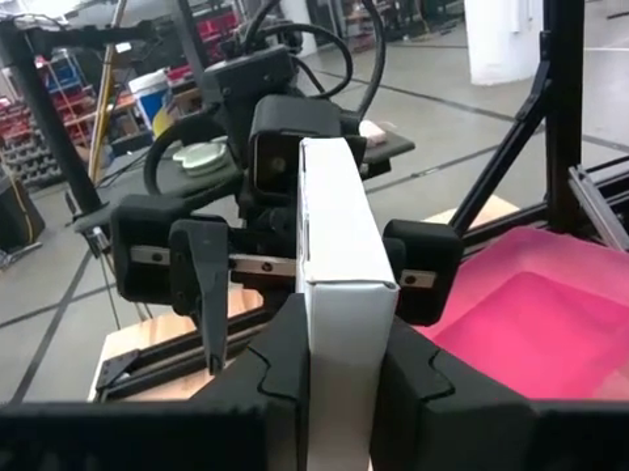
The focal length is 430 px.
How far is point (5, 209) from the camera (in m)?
3.93
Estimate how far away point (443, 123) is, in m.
3.70
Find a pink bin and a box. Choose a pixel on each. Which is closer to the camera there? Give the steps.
Pink bin: pixel (557, 301), depth ≈ 53.7 cm
Box: pixel (347, 287), depth ≈ 7.2 cm
Comparison: 7.2 < 53.7
Answer: box
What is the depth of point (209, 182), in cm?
93.4
